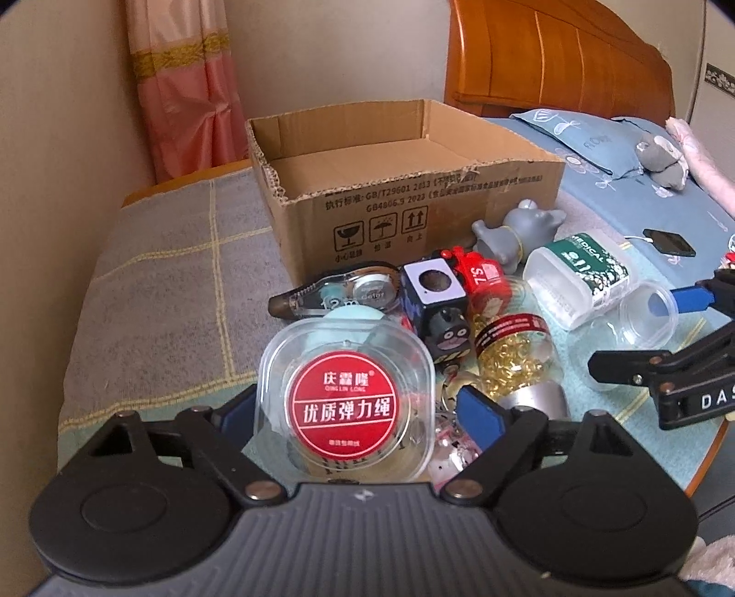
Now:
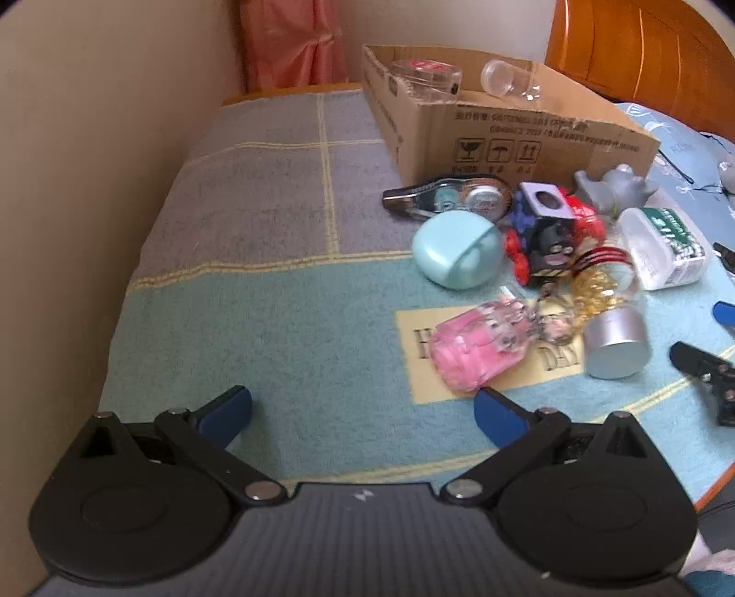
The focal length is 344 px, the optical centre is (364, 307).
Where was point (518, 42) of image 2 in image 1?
[417, 73]
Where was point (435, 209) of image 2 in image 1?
[324, 307]
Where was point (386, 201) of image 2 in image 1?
[272, 310]
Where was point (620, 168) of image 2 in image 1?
[522, 205]
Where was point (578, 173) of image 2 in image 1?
[475, 224]
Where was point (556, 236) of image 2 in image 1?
[446, 323]
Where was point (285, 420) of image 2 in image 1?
hidden
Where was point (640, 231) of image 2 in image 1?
[550, 271]
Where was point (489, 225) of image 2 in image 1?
[379, 317]
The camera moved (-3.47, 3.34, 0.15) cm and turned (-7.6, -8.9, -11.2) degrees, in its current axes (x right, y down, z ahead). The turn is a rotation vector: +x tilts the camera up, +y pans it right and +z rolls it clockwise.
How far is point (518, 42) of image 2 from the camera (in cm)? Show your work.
Same point in image 1: (417, 73)
Lens distortion: too large to triangulate
Depth by eye ~ 79.3 cm
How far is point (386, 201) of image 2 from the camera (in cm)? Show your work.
Same point in image 1: (272, 310)
Lens distortion: small
Without the rotation = (272, 310) rotated by (7.6, 8.9, 11.2) degrees = (332, 252)
Shift in x = 332 - 386 = -54 px
Pixels from centre = 332 - 364 = -32 px
Depth = (focal length * move right - pixels from centre * move ahead) / shift = (344 * (-3.47) - (-32) * 0.15) / (-54) = (-1193.68 - (-4.8)) / (-54) = -1188.88 / (-54) = 22.0 cm
